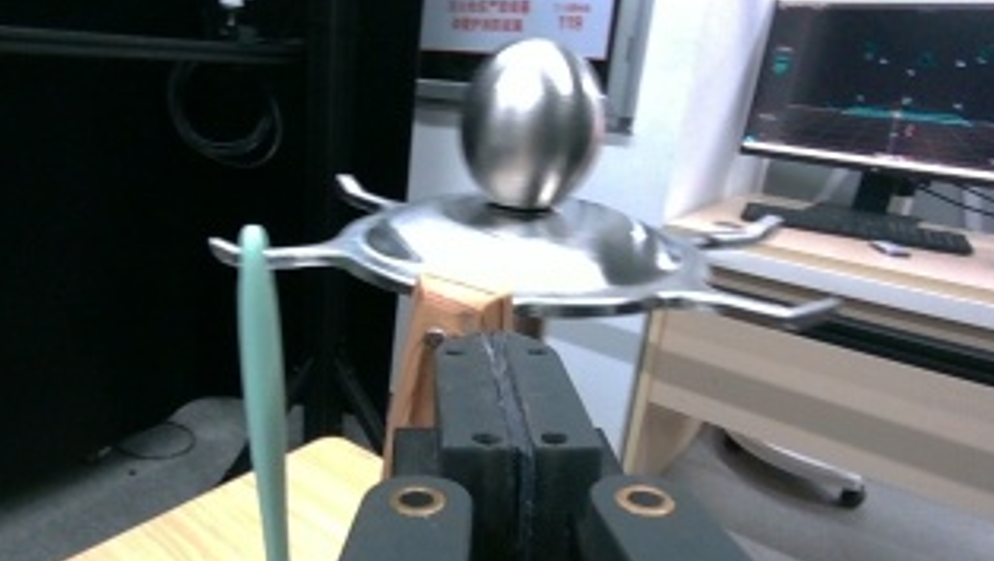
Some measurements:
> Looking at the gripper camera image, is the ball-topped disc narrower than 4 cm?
Yes.
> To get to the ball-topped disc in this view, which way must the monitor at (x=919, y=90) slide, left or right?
Left.
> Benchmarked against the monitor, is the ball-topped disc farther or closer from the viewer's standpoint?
Closer.
